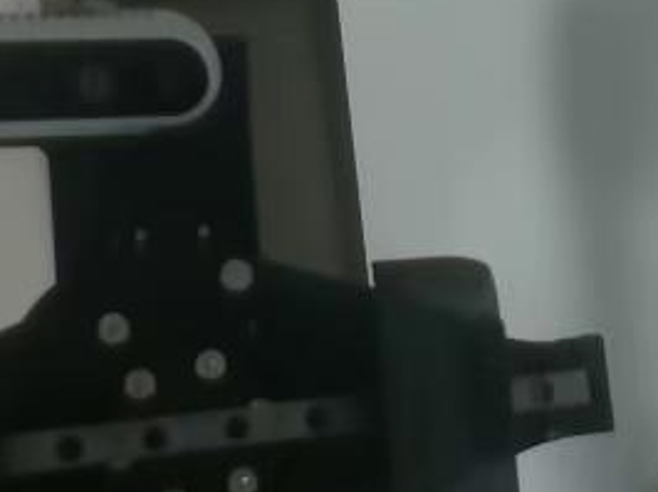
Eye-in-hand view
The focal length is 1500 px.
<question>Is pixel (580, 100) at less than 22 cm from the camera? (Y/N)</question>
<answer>N.</answer>
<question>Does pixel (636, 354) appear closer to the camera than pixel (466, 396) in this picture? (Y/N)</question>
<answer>N.</answer>
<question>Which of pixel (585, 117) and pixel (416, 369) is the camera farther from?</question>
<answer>pixel (585, 117)</answer>
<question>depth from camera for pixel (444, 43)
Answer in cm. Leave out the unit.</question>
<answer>55.6</answer>
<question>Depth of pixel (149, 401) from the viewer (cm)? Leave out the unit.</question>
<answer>23.4</answer>
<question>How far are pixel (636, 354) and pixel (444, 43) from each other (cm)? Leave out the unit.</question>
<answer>17.5</answer>
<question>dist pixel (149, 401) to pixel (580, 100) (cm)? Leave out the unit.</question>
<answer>23.7</answer>
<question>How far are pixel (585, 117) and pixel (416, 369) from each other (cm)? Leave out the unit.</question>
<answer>21.8</answer>
